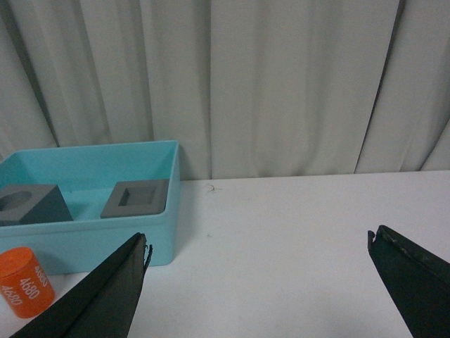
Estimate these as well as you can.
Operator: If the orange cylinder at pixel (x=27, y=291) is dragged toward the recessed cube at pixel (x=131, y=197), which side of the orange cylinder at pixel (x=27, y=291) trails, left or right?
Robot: Left
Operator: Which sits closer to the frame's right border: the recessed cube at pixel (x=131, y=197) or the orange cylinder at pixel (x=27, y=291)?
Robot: The recessed cube
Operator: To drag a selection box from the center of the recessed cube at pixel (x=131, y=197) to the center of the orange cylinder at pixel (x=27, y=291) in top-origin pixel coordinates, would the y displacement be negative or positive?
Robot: Positive
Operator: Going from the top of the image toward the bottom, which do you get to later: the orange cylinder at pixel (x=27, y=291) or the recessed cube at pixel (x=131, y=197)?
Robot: The orange cylinder
